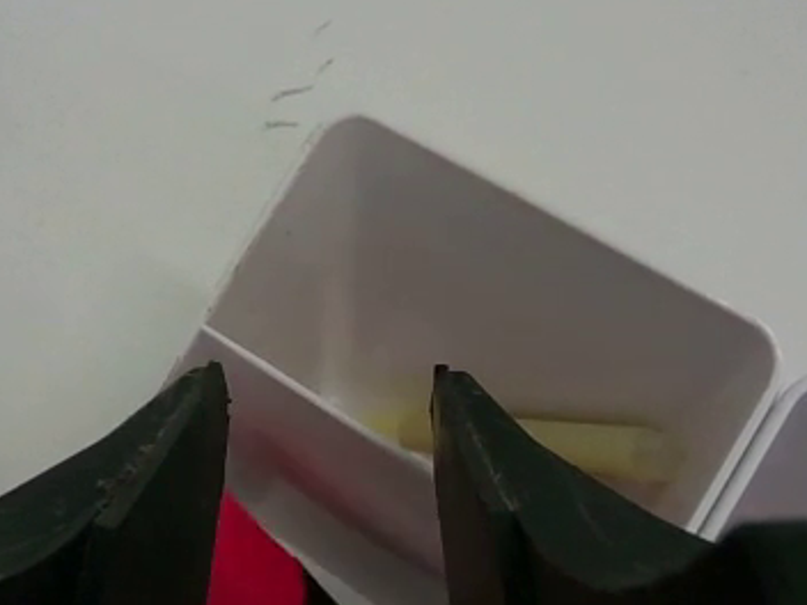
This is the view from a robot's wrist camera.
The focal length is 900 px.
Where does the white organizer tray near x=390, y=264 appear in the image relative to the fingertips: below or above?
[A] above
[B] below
[A]
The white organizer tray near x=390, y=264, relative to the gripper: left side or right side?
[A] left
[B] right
[B]
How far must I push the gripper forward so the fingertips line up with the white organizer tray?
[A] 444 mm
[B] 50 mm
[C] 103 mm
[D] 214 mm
[B]
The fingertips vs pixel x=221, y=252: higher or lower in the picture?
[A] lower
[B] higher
[A]
